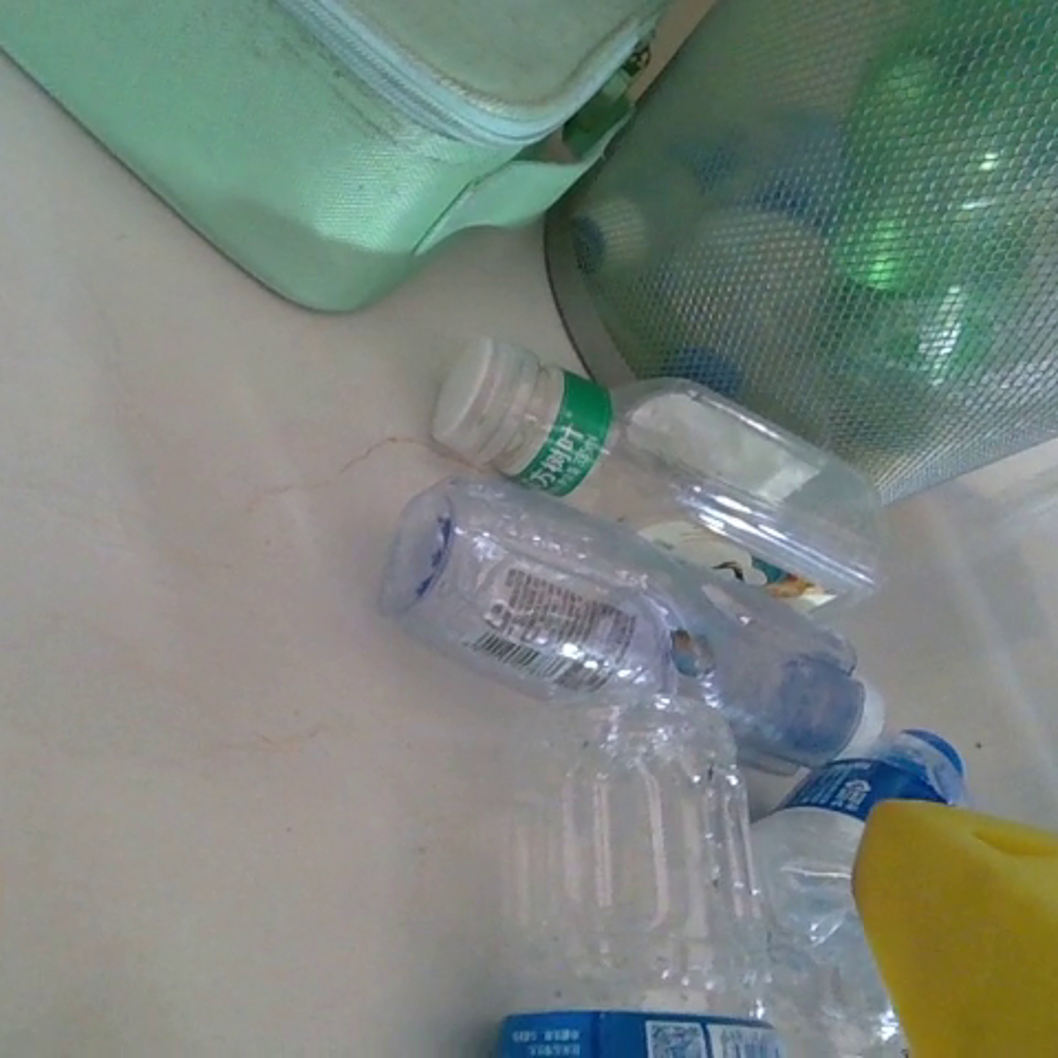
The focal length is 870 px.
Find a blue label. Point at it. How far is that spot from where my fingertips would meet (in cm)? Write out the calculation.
Where the fingertips would meet: pixel (421, 850), depth ≈ 9.4 cm
Blue label: pixel (849, 787), depth ≈ 26.6 cm
Forward = object depth - fingertip depth = 26.6 - 9.4 = 17.2 cm
Right of the fingertips ≈ 13.5 cm
Down from the fingertips ≈ 4.6 cm
Straight-line distance = √(forward² + right² + down²) = √(17.2² + 13.5² + 4.6²) = 22.3 cm
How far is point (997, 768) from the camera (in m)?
0.403
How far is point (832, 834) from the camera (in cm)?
24.0
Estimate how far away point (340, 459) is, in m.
0.270
